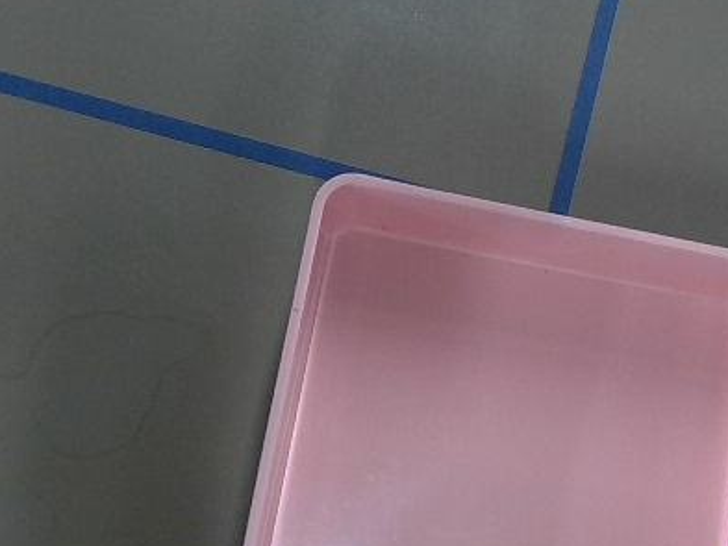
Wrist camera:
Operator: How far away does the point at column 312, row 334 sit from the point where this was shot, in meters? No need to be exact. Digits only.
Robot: 0.42
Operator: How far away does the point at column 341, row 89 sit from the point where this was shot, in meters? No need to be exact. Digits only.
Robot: 0.43
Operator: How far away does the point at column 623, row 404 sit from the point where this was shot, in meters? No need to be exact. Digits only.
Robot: 0.43
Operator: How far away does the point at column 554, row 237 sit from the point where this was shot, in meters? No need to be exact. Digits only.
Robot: 0.36
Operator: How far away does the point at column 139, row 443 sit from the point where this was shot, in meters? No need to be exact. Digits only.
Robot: 0.42
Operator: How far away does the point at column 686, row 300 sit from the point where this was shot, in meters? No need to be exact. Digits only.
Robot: 0.44
